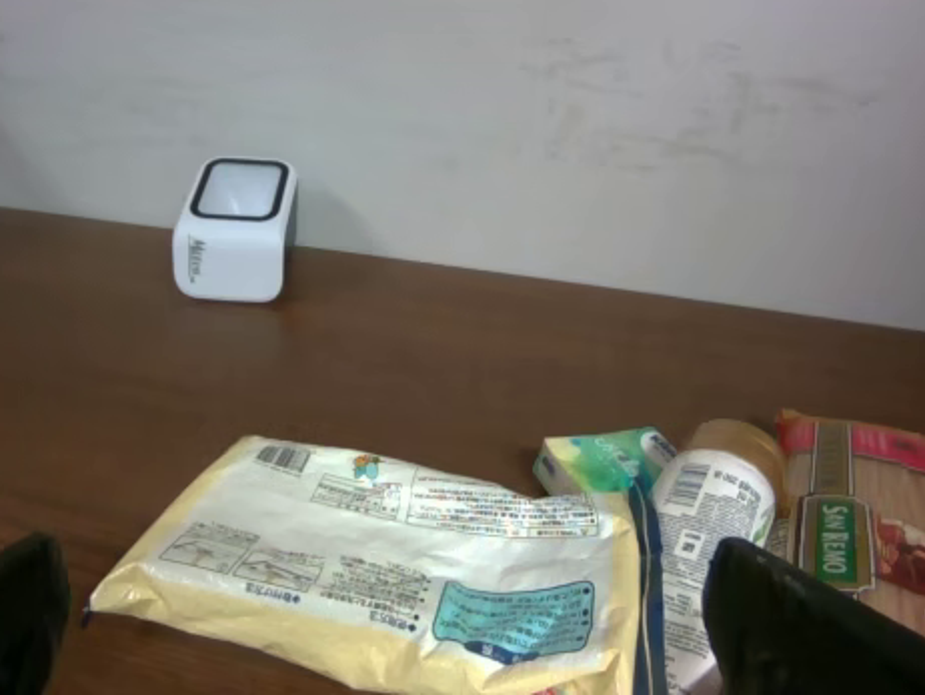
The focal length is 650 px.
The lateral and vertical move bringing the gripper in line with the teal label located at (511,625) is 47 mm right and 125 mm down.
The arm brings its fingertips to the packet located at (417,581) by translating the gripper 13 mm right, 127 mm down and 123 mm forward.
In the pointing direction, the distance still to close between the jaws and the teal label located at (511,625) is 99 mm.
